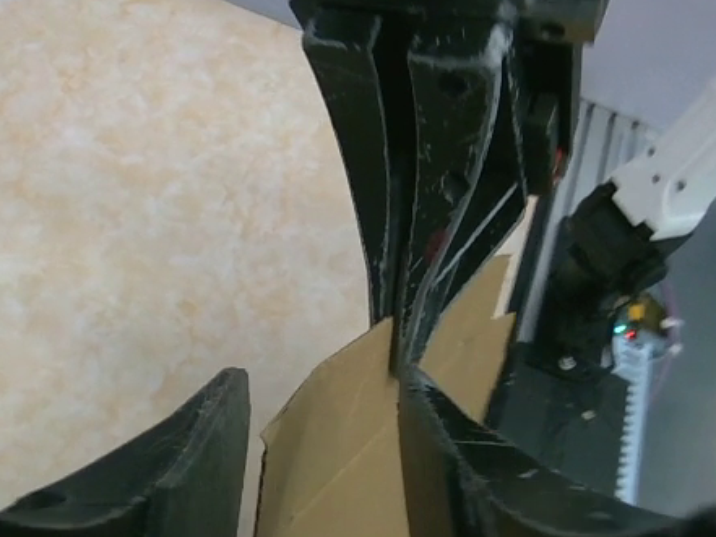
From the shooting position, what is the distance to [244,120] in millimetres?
713

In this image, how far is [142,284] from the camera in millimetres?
572

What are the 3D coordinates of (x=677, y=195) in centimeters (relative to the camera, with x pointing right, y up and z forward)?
(24.4, 5.5, 50.2)

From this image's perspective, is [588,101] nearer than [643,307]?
No

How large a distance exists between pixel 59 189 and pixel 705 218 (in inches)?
28.30

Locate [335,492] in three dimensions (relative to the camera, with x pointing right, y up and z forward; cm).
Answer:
(-0.7, -7.1, 19.8)

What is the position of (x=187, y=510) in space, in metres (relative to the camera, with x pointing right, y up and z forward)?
(-0.025, -0.036, 0.091)

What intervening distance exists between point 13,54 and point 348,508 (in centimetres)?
70.3

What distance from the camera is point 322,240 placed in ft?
2.106

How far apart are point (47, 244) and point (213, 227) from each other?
6.11 inches

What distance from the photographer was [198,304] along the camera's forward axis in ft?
1.880

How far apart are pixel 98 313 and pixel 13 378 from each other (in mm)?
87

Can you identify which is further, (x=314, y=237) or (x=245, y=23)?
(x=245, y=23)

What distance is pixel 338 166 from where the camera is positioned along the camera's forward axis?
703 mm

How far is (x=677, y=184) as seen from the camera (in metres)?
0.502

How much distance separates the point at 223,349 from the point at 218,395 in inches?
17.48

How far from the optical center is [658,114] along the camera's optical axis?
32.90 inches

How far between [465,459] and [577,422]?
53.3cm

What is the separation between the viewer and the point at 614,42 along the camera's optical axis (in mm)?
782

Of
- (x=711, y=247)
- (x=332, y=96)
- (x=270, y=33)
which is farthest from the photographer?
(x=270, y=33)

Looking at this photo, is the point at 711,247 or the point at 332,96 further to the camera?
the point at 711,247

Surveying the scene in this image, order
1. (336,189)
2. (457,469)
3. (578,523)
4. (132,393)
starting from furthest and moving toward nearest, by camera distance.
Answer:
(336,189)
(132,393)
(457,469)
(578,523)

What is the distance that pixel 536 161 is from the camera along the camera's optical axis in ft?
0.692
